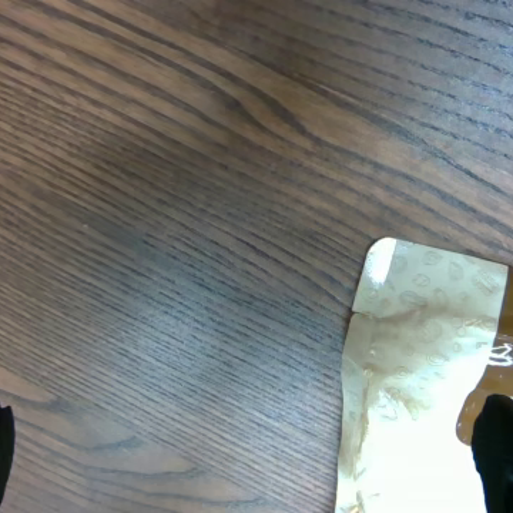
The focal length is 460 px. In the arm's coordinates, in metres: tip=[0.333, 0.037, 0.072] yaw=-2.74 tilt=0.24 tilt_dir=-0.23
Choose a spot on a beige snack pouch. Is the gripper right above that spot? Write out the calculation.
Beige snack pouch: pixel (470, 329)
Going straight down, the gripper lands at: (267, 281)
Error right in the image ~ 0.071 m
Error up in the image ~ -0.009 m
Image right, in the arm's axes = (cos(yaw), sin(yaw)) = (cos(-2.74), sin(-2.74)) = (-0.920, -0.391)
Image up, in the arm's axes = (-sin(yaw), cos(yaw)) = (0.391, -0.920)
Move = error right * image right + error up * image up = 0.071 * (-0.920, -0.391) + (-0.009) * (0.391, -0.920) = (-0.069, -0.019) m
Goal = tip + move = (0.333, 0.037) + (-0.069, -0.019) = (0.264, 0.018) m
Distance to move = sqrt((-0.069)**2 + (-0.019)**2) = 0.072 m
Lined up (within 0.02 m)? 0.072 >= 0.02, so no
